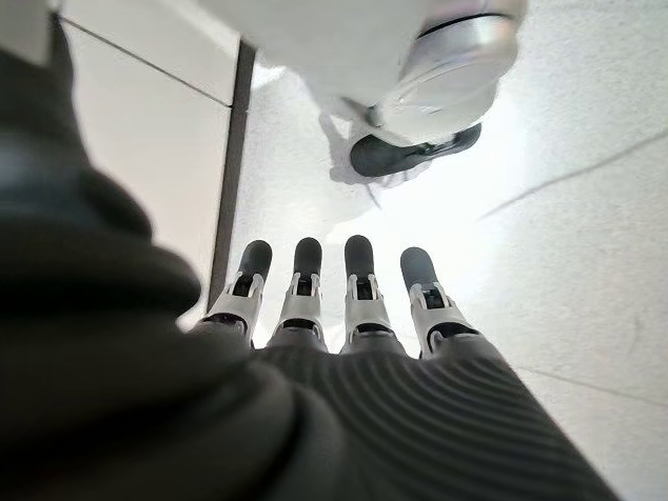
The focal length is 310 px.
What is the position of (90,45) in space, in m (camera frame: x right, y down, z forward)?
(-0.191, -0.161, 0.229)

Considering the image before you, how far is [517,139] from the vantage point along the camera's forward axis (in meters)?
0.442

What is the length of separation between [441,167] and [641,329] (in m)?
0.338

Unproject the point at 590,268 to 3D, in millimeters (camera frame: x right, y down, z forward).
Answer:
(341, 25, 448)

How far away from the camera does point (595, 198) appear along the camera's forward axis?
43.7cm

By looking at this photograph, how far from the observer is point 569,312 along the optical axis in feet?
1.504

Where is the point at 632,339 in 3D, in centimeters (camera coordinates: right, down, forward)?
(39.7, 11.9, 44.6)

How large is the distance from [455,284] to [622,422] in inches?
11.45

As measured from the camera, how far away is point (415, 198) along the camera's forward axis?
18.38 inches

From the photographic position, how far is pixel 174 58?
31.0 centimetres

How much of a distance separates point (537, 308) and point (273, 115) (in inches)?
18.59

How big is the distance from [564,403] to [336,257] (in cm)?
38.2

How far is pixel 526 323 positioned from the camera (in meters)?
0.469

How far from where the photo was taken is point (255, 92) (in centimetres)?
46.6

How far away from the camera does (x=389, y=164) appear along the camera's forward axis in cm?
44.8

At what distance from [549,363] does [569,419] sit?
0.086 metres

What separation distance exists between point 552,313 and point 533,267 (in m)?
0.069

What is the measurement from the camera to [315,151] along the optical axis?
0.471m
